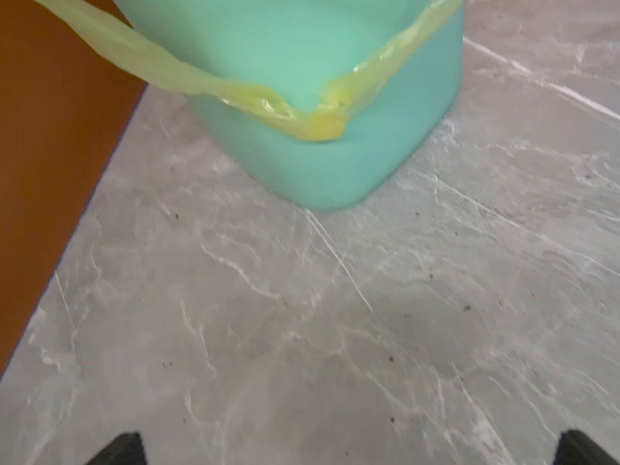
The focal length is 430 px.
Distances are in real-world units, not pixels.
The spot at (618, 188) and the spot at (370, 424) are 209 mm apart.
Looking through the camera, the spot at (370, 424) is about 238 mm away.
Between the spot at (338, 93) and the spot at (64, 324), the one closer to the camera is the spot at (338, 93).
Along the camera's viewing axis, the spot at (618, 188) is 256 mm out.
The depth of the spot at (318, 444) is 242 mm.
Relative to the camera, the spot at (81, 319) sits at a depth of 345 mm.
